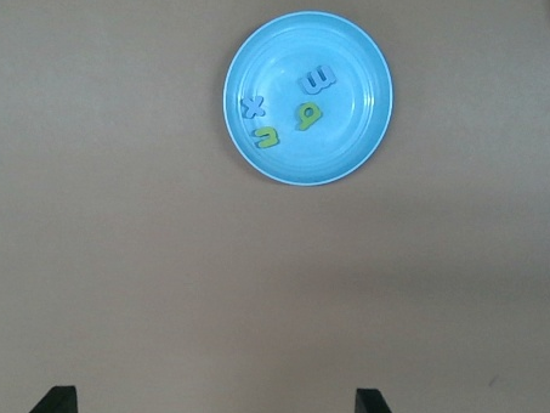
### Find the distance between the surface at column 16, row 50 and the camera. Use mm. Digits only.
566

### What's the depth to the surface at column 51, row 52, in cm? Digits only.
56.9

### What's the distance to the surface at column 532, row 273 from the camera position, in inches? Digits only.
25.0

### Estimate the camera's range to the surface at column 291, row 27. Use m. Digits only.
0.563

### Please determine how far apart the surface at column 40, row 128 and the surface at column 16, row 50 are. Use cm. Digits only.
9.6

